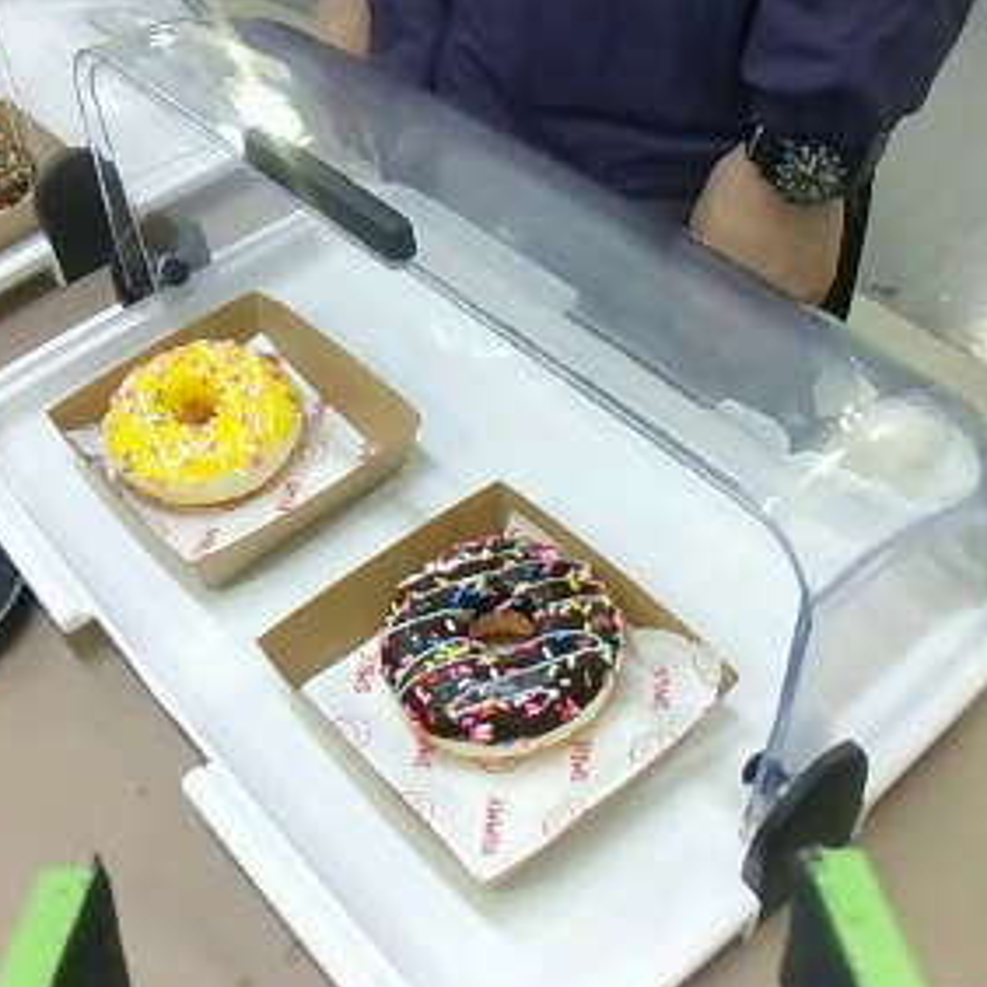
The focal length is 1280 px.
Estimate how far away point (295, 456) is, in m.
0.560
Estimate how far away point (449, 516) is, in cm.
51.0
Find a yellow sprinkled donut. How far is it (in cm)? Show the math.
Position in the image: (204, 418)
Opposite edges: (106, 423), (302, 423)
Size in the image = 302 - 106 = 196 px
True size ≈ 9.1 cm
Depth = focal length · true size / size in the image = 1280 · 9.1 / 196 = 59.4 cm
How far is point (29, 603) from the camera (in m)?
0.557
